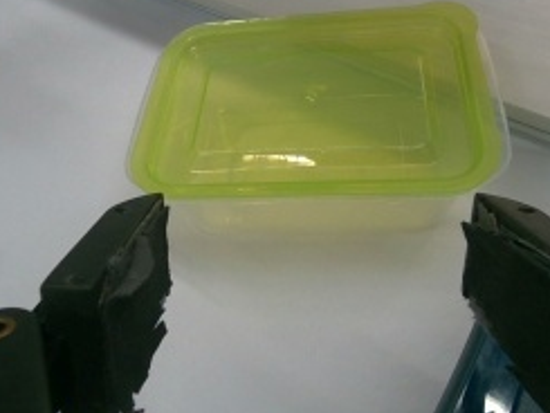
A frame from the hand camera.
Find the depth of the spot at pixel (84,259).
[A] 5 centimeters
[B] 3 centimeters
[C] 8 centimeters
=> C
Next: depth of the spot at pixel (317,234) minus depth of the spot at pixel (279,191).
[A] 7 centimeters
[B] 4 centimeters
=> B
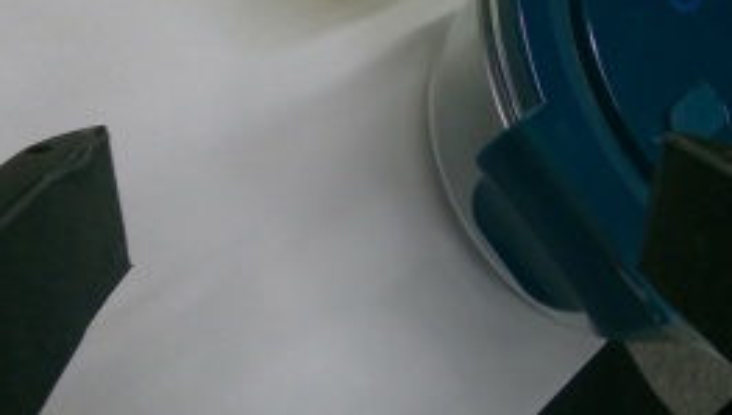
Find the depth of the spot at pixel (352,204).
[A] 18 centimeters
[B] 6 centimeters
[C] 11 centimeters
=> A
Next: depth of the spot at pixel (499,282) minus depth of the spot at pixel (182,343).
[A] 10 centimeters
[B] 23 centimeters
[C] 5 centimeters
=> C
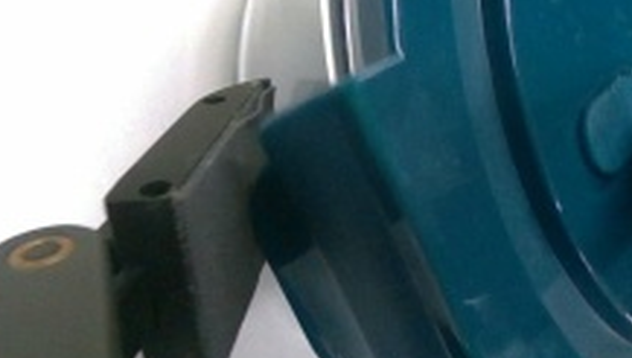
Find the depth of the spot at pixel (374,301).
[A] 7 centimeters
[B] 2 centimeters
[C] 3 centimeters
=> A
